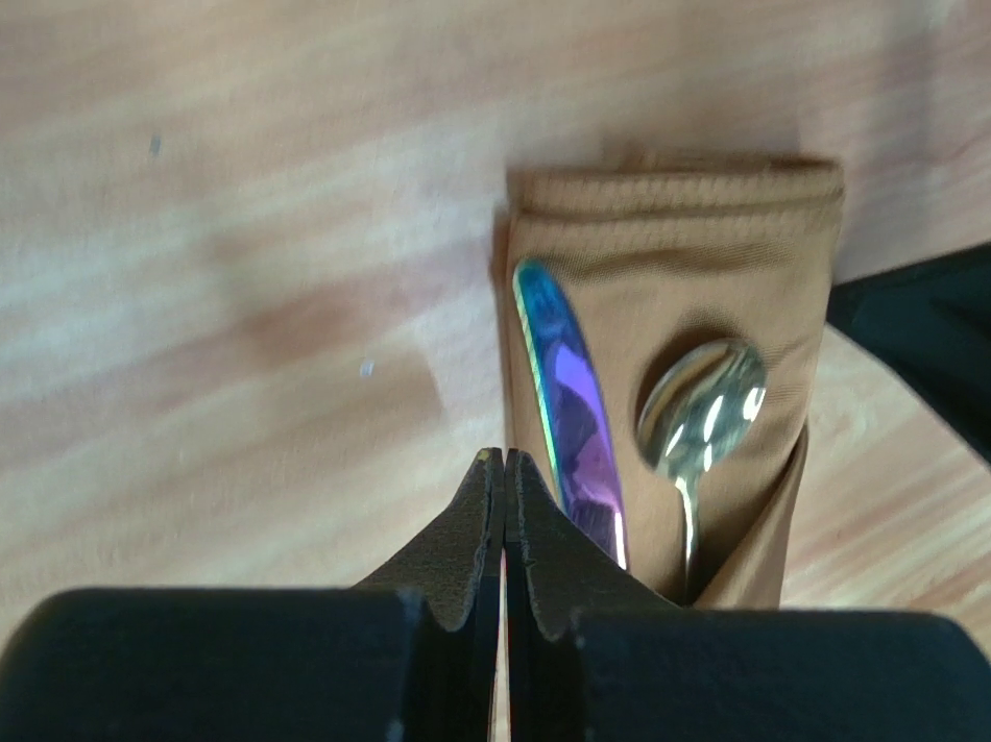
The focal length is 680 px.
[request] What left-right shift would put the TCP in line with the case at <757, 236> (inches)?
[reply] 2.6in to the right
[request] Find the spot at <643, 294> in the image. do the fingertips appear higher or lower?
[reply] lower
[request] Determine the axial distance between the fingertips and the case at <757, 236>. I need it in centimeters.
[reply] 6.3cm
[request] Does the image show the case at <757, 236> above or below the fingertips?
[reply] above
